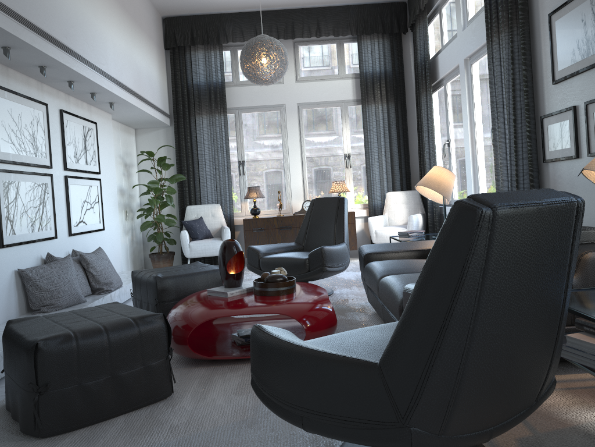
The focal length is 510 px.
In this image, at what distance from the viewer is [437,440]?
121 centimetres

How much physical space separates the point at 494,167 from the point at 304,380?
12.6 feet

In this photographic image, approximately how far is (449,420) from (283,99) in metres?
6.01

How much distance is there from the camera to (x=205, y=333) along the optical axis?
323 centimetres

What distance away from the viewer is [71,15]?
3824 mm

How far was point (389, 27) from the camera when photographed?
6.73 m

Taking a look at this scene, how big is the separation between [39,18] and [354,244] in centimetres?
426

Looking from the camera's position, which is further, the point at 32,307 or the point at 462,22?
the point at 462,22

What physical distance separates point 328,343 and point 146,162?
571cm

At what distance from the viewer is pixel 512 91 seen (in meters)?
3.79

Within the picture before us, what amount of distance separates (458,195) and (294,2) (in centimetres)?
317

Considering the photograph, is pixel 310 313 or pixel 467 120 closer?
pixel 310 313

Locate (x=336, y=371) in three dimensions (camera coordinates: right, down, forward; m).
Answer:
(0.10, 0.42, 1.29)

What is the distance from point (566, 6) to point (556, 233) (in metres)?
2.63

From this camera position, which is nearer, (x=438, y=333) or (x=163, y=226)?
(x=438, y=333)

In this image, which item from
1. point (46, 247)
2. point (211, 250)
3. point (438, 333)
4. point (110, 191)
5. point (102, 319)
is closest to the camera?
point (438, 333)

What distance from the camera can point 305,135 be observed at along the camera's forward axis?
6.91m

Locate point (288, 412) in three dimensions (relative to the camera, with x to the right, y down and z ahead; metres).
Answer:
(-0.02, 0.57, 1.41)

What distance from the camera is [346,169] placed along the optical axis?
689cm

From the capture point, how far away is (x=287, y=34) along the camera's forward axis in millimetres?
6710

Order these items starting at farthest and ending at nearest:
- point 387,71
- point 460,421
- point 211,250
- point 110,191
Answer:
point 387,71 → point 211,250 → point 110,191 → point 460,421

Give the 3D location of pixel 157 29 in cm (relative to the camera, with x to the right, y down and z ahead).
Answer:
(-176, -217, 645)

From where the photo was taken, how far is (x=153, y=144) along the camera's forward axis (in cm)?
687
